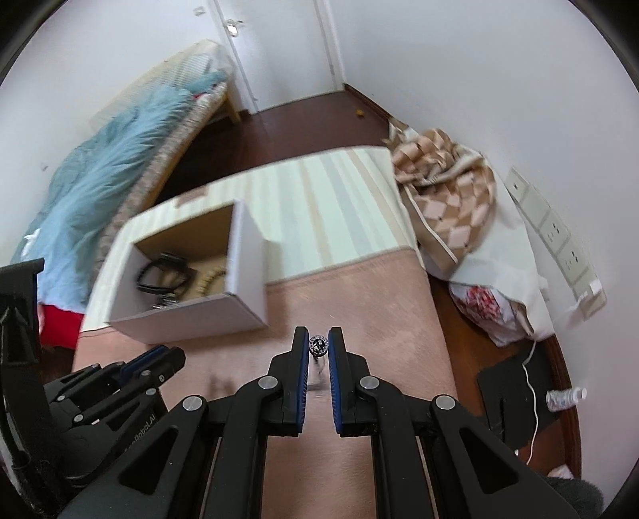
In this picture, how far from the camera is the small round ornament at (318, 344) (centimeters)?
13.0
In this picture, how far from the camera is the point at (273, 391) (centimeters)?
7.1
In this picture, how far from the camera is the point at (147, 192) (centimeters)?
62.4
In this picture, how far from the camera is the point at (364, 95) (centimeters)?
153.0
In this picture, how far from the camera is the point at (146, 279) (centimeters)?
27.5
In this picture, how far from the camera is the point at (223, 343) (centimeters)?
23.2
